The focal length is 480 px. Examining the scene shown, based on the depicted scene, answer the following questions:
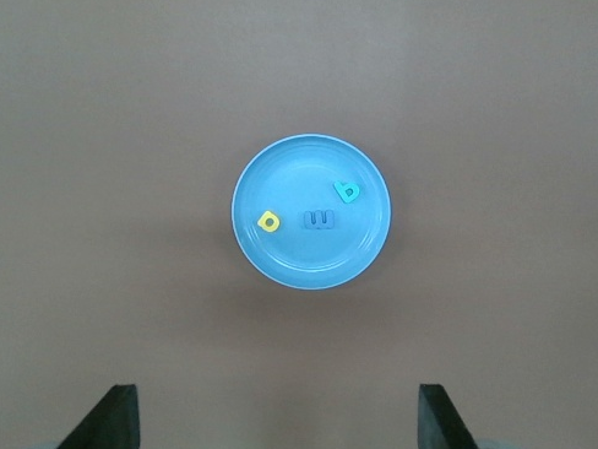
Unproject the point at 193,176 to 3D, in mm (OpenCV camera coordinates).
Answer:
(-136, -63, 614)

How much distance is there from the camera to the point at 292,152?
1.947 feet

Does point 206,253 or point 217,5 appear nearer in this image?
point 217,5

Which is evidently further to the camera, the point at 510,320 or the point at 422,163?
the point at 510,320

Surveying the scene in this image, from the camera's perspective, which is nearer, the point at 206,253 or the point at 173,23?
the point at 173,23

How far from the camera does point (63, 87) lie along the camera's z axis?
595 millimetres

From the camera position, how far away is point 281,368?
669 mm

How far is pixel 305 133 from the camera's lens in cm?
59.9

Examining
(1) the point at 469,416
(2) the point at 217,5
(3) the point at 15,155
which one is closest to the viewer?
(2) the point at 217,5

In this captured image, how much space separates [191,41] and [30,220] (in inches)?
12.55

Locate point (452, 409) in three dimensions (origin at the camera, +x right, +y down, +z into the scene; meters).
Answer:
(0.042, 0.051, 0.130)

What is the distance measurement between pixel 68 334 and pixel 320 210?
1.289 feet

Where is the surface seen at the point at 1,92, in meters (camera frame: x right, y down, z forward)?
(-0.375, -0.166, 0.599)

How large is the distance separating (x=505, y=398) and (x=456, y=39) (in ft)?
1.62

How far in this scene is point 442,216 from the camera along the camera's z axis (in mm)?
615

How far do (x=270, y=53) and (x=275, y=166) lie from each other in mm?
138

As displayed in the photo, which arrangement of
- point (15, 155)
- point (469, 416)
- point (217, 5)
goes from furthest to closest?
point (469, 416)
point (15, 155)
point (217, 5)

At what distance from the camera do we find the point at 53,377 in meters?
0.68

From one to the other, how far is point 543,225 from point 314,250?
30.3 centimetres

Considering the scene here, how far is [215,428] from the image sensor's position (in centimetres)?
69.4

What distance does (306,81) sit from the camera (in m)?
0.58

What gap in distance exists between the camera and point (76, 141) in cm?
61.0

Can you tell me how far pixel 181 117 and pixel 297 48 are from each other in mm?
167
